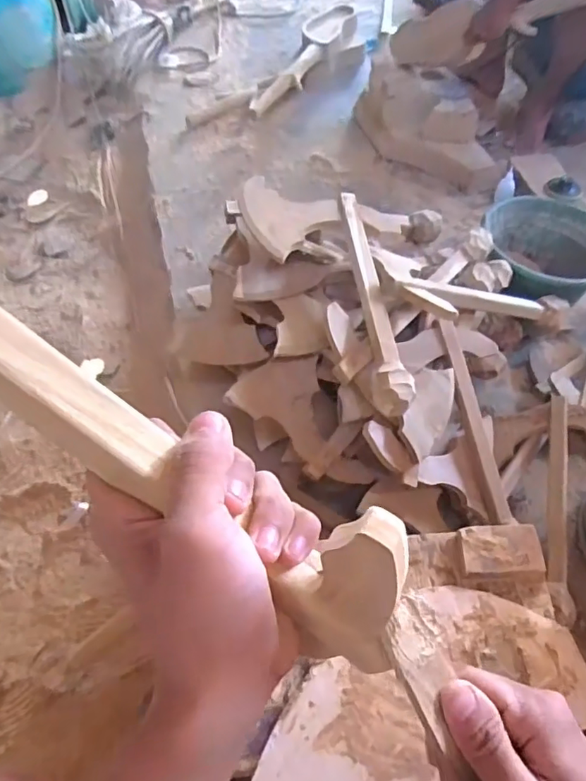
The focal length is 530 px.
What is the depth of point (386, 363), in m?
0.72
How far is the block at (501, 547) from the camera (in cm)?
62.6
